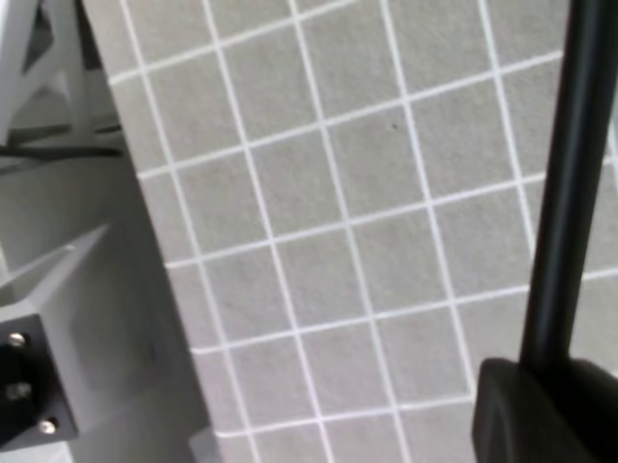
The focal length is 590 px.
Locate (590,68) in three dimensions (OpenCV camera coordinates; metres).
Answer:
(0.043, -0.027, 0.087)

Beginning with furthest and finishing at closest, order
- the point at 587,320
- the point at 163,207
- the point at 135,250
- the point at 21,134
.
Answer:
1. the point at 135,250
2. the point at 21,134
3. the point at 163,207
4. the point at 587,320

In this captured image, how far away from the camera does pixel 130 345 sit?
1.551ft

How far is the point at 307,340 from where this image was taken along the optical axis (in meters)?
0.298

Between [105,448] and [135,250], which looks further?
[135,250]

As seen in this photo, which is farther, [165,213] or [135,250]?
[135,250]

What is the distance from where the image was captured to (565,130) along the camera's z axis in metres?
0.092

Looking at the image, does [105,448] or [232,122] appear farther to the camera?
[105,448]

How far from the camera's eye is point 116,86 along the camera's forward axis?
296 mm

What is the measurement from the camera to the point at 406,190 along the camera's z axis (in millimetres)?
273

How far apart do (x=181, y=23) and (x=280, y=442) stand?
21.7cm

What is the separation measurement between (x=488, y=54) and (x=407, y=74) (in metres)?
0.035

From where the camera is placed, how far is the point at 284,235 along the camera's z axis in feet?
0.953

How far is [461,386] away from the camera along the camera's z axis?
0.285 m

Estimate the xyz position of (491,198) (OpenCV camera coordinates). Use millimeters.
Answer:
(87, -23, 265)

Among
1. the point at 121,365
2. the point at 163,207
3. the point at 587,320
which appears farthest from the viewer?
the point at 121,365

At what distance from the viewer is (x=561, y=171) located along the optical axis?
9.3cm

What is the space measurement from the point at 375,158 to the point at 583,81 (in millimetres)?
186

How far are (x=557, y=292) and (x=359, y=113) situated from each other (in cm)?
18.7

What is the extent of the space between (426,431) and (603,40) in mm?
241

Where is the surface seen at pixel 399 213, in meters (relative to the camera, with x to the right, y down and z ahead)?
(0.047, -0.017, 0.275)

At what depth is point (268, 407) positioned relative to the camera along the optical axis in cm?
31.1

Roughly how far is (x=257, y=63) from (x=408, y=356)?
0.519 ft
